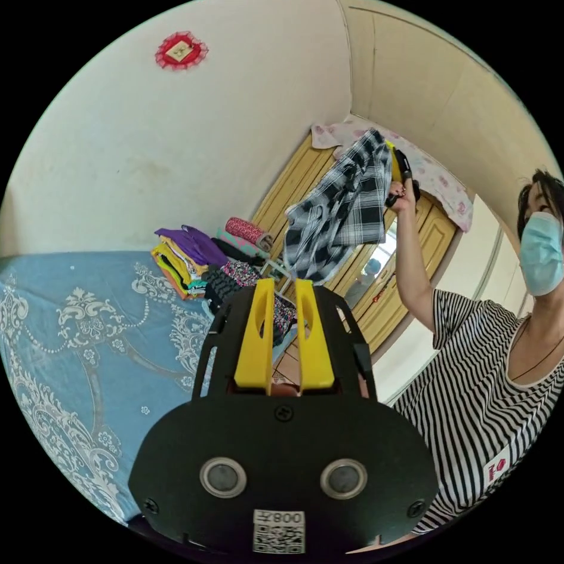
The point at (162,330) lies at roughly 0.7 m from the camera.
The actual distance between the point at (356,273) and the point at (381,286) is close to 0.4 m.
The camera sees the point at (419,351) at a depth of 1.8 m.
